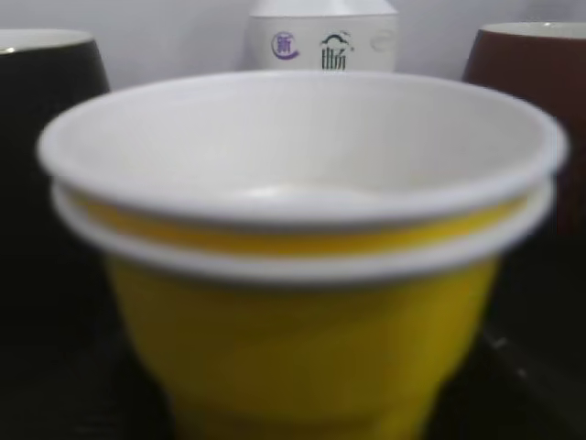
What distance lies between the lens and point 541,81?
0.177 meters

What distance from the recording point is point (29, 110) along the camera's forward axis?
14.0cm

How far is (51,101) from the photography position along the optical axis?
14.5 cm

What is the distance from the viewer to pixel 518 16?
30.0cm

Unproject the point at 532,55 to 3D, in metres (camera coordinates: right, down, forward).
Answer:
(0.094, -0.058, 0.178)

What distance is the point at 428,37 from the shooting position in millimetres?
288

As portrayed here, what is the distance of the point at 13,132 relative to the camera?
138 mm

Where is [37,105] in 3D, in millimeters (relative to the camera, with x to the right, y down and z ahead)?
(-80, -31, 142)

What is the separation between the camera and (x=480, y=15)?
29.1cm

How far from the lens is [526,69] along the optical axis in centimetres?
18.0

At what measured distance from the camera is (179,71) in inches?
10.18
